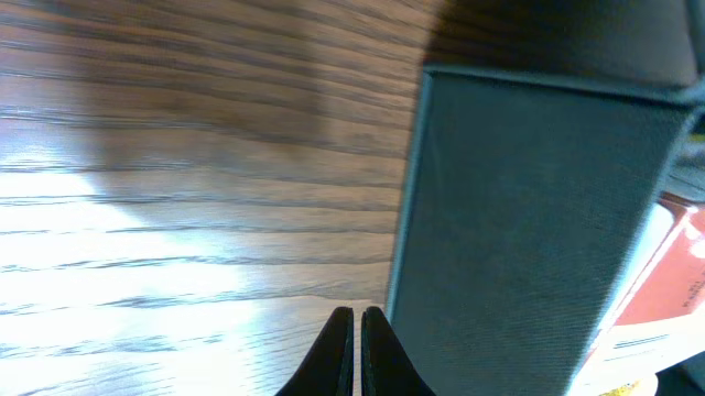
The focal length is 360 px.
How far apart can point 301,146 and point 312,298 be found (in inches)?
2.57

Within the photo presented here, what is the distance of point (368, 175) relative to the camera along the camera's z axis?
0.137 meters

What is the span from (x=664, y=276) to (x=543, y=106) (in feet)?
0.161

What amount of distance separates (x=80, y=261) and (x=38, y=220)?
1.6 centimetres

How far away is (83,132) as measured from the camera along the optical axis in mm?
91

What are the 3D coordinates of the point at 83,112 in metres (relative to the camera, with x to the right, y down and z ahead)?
(-0.069, -0.022, 0.089)

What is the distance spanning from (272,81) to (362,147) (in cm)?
4.0

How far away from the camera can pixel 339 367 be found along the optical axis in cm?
6.3

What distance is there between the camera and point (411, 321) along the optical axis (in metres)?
0.156

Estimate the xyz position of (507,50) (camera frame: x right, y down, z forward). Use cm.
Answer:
(6.2, -6.1, 14.5)

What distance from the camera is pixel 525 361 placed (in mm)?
104

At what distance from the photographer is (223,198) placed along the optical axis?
115mm

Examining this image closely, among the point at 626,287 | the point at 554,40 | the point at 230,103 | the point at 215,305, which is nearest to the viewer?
the point at 626,287

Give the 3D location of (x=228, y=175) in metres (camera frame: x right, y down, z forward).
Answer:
(-0.040, -0.007, 0.113)

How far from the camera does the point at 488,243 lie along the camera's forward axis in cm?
11.2

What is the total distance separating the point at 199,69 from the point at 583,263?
4.37 inches

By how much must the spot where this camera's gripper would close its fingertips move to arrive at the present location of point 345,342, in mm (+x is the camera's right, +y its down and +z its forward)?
(-1, -4, -23)

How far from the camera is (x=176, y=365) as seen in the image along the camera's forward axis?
0.429ft

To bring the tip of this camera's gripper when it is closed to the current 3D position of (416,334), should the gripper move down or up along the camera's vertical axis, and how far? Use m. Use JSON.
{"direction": "down", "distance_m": 0.025}

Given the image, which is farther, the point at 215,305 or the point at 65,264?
the point at 215,305

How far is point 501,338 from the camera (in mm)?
111

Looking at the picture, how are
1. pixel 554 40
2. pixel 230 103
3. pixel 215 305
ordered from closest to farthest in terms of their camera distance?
pixel 230 103 < pixel 215 305 < pixel 554 40

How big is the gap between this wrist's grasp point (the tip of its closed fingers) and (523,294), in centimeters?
5.0

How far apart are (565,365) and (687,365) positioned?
0.184 metres

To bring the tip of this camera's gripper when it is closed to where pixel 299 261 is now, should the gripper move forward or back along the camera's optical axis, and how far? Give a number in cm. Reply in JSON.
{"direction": "forward", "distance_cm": 4.3}

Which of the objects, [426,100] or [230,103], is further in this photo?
[426,100]

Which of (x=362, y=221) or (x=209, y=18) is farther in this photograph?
(x=362, y=221)
